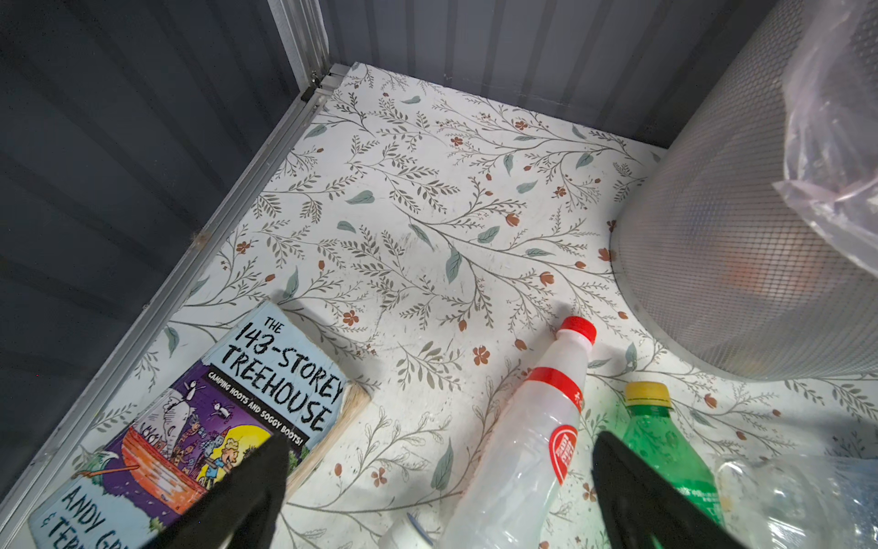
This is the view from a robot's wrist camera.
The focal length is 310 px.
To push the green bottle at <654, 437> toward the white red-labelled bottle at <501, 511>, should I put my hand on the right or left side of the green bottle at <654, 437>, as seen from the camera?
right
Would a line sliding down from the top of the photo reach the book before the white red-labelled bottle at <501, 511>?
yes
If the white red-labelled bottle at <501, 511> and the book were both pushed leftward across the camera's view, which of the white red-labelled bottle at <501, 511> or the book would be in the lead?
the book
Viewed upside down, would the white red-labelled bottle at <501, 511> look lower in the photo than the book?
no
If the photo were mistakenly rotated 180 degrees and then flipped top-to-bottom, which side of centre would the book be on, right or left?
right
